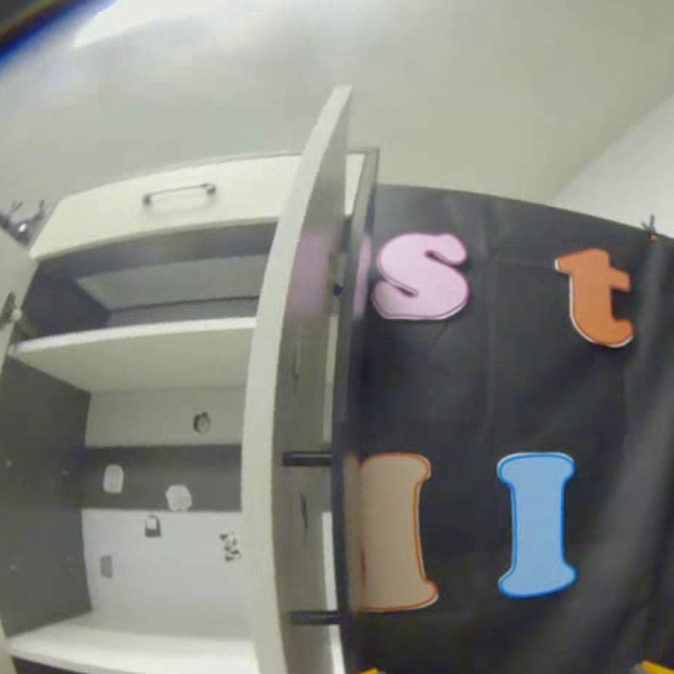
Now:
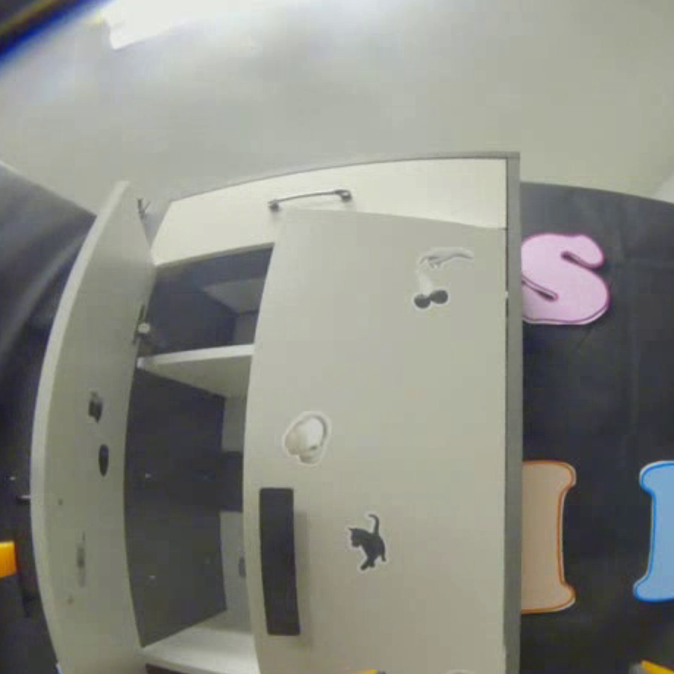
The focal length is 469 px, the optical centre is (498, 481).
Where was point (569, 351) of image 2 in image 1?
[425, 346]
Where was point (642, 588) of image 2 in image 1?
[507, 583]
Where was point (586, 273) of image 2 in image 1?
[448, 271]
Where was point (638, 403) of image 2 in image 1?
[492, 395]
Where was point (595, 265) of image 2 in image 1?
[457, 262]
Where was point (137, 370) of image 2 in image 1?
[7, 358]
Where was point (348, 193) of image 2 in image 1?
[213, 186]
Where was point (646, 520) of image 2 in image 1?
[507, 513]
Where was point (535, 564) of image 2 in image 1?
[388, 560]
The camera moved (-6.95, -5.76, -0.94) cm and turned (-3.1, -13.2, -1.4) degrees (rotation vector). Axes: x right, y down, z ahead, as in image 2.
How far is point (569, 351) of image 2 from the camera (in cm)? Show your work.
Same point in image 1: (425, 346)
Lens distortion: too large to triangulate
Depth by eye ≈ 81.3 cm
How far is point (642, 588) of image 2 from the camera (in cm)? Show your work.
Same point in image 1: (507, 583)
Lens distortion: too large to triangulate
Depth by eye ≈ 82.3 cm
